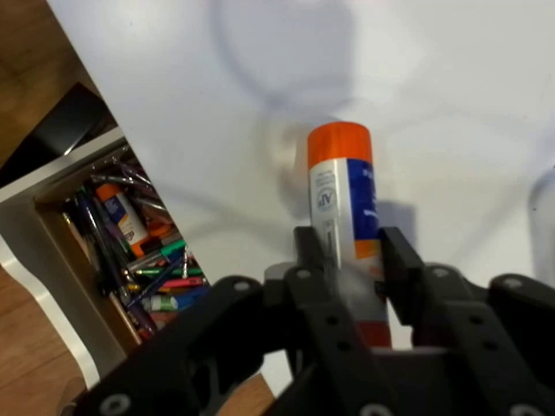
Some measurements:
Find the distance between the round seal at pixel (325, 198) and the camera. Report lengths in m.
About 0.165 meters from the camera.
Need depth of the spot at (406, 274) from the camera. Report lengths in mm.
It's about 136 millimeters away.
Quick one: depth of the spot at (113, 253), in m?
It's 0.526 meters away.
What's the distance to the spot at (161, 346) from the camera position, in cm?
That's 9.5 centimeters.
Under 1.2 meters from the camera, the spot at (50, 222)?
yes
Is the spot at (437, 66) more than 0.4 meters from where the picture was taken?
no
